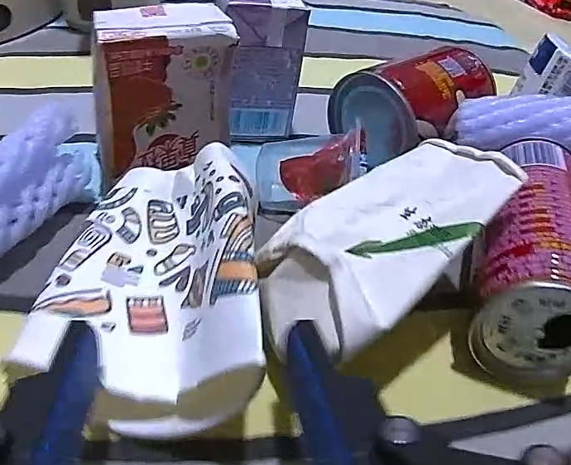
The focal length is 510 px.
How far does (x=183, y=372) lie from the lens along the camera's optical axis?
4.75 inches

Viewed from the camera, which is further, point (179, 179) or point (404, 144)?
point (404, 144)

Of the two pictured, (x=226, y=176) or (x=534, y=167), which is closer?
(x=226, y=176)

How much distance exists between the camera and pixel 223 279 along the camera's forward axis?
124 millimetres

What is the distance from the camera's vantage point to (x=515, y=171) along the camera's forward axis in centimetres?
15.0

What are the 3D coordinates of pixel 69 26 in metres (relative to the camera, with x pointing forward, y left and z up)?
(0.329, 0.155, 0.152)

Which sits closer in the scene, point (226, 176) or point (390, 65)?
point (226, 176)

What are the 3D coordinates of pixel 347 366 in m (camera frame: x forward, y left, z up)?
(0.157, -0.021, -0.042)

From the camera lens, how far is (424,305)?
0.594 ft

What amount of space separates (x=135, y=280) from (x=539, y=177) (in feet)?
0.461

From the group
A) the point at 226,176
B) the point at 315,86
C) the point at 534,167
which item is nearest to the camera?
the point at 226,176

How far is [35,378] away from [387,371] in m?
0.109

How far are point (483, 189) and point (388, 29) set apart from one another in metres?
0.279

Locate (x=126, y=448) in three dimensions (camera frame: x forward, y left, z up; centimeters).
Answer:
(12.7, 4.2, -6.0)

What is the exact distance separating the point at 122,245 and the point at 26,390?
0.067m

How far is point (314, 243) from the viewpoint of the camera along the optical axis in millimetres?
138

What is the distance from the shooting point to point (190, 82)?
0.583 feet

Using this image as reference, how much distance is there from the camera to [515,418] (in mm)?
150

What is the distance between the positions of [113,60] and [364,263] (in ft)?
0.345

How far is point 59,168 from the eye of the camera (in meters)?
0.179

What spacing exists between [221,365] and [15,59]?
0.910 ft

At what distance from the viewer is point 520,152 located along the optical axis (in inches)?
7.27

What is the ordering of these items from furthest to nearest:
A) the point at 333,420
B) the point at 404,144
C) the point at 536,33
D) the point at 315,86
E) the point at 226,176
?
the point at 536,33
the point at 315,86
the point at 404,144
the point at 226,176
the point at 333,420
